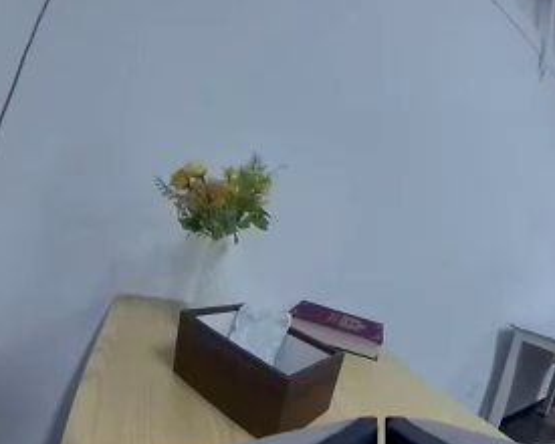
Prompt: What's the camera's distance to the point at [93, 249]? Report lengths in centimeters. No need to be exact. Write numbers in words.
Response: sixty-seven centimetres

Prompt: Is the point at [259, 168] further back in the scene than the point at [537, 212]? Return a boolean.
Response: false

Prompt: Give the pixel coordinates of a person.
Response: not in the image

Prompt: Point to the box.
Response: [257, 370]

